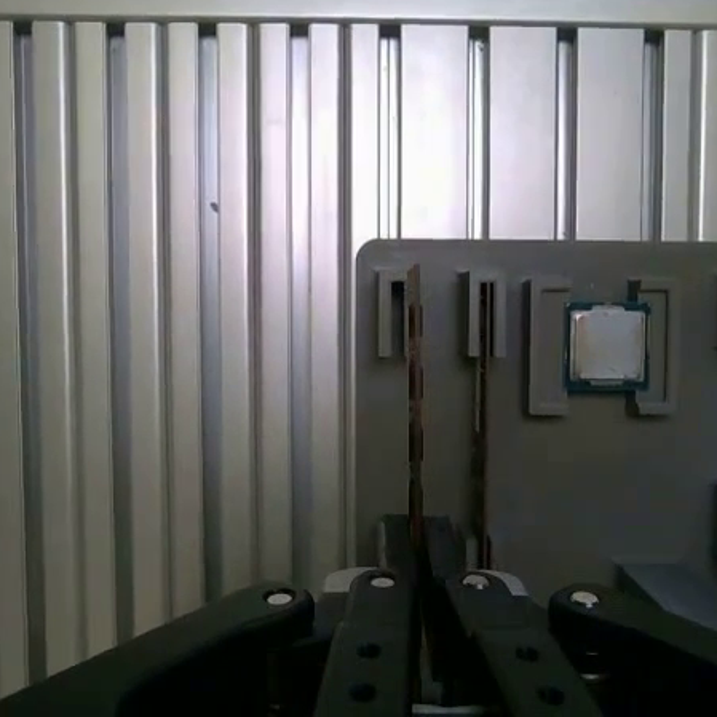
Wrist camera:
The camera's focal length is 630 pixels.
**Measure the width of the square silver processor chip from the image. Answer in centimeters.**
about 3.2 centimetres

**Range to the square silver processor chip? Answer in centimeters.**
about 26.3 centimetres

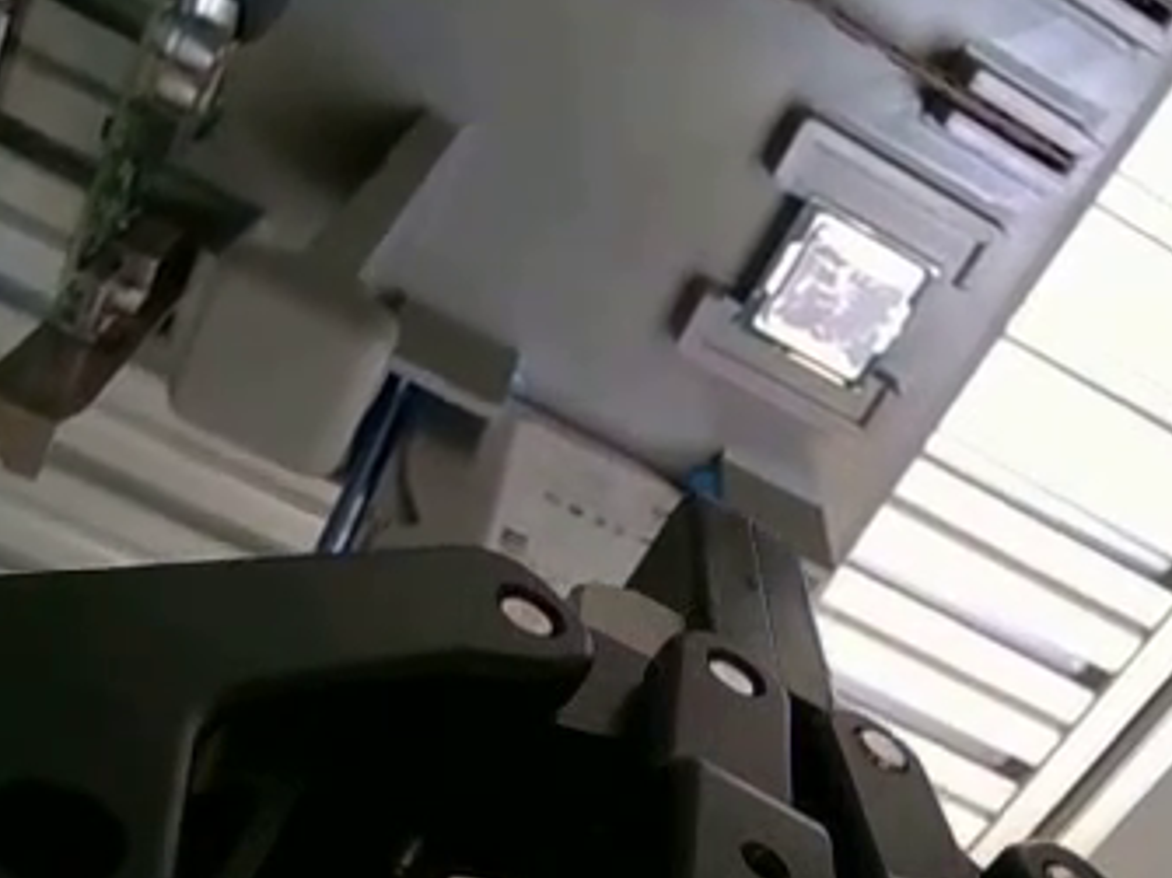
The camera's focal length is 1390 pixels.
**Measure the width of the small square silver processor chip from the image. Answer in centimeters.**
about 3.6 centimetres

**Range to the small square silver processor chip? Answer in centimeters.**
about 33.7 centimetres

